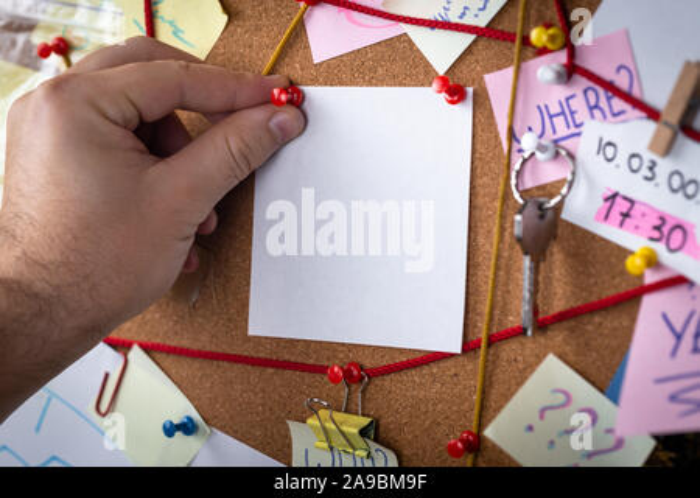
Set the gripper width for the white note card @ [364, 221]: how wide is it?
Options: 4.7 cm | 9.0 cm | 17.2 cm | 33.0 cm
9.0 cm
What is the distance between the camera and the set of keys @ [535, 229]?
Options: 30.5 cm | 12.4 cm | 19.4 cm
30.5 cm
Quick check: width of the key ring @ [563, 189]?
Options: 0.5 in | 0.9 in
0.9 in
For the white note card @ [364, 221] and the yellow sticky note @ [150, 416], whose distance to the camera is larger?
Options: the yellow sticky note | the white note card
the yellow sticky note
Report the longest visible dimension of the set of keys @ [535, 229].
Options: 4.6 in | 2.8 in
2.8 in
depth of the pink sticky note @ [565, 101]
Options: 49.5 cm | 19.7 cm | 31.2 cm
31.2 cm
